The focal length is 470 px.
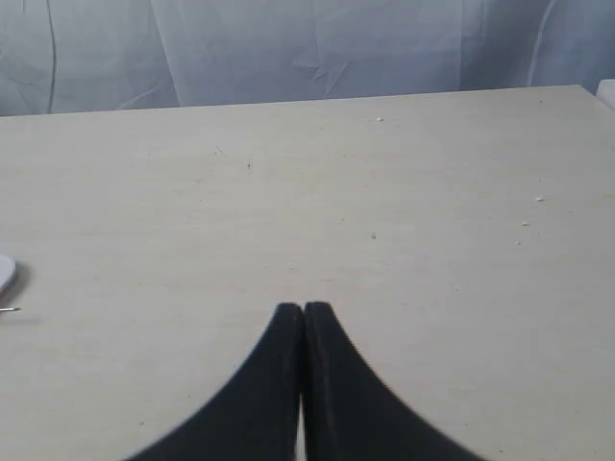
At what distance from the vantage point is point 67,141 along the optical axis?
2.014 feet

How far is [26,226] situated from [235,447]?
48.2cm

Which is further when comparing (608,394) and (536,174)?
(536,174)

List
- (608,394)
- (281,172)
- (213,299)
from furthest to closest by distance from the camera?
1. (281,172)
2. (213,299)
3. (608,394)

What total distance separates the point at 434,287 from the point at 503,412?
0.103 m

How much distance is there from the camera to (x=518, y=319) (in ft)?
1.085

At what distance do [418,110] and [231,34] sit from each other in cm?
32.1

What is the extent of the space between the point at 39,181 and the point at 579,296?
0.537m

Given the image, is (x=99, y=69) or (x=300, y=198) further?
(x=99, y=69)

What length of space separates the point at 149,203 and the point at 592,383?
1.315 feet

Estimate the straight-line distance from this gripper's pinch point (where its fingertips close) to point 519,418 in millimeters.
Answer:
214

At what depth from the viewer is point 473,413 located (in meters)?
0.277

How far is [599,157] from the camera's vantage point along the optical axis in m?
0.495

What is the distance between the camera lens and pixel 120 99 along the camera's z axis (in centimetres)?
80.4

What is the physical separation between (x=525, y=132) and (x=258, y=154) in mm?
309

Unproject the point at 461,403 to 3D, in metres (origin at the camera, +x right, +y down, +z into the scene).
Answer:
(0.092, 0.115, 0.283)

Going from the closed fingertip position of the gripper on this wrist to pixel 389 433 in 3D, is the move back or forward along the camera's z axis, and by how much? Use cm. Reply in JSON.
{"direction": "back", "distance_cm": 5.5}

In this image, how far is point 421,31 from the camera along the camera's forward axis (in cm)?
71.9

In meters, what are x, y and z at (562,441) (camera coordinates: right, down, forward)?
(0.140, 0.126, 0.261)

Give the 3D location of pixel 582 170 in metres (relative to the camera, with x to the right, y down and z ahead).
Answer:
(0.275, -0.039, 0.476)

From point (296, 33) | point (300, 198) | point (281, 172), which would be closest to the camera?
point (300, 198)

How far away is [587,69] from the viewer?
731 mm

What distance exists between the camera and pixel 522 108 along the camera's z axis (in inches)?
23.68

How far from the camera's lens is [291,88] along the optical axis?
778 millimetres

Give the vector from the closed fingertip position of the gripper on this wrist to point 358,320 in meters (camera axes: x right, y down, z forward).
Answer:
(0.038, 0.047, 0.219)

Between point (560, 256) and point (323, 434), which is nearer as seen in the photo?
point (323, 434)

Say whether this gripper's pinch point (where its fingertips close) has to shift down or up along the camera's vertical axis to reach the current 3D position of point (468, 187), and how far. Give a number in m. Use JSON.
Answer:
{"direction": "up", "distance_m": 0.054}
